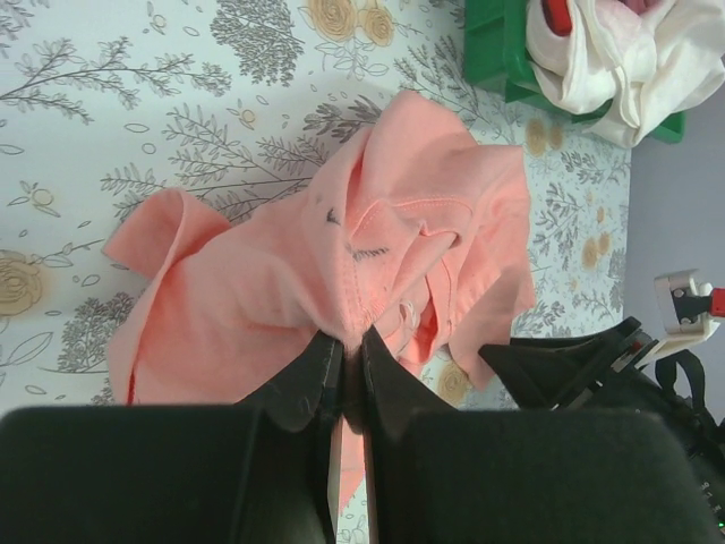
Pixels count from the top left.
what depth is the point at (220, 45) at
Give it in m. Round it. Roughly 0.25 m from the viewpoint.
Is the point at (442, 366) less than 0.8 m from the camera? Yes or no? yes
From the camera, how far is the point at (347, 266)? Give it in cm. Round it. It's roughly 14 cm from the lens.
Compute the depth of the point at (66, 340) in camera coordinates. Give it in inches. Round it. Around 8 in.
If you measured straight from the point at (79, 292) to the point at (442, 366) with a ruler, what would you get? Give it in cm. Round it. My estimate is 28 cm.
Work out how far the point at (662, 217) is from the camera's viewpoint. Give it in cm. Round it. It's 61 cm away.
